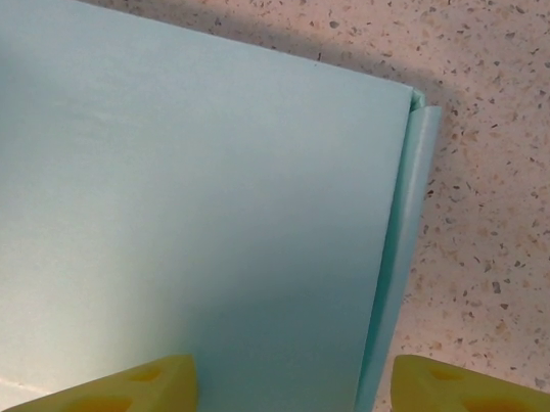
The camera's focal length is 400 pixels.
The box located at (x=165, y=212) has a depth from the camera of 110mm.
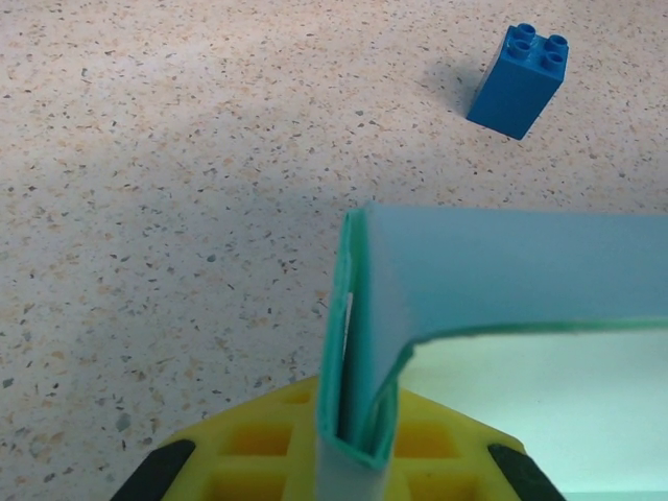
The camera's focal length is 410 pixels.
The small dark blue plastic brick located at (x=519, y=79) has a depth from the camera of 193mm.
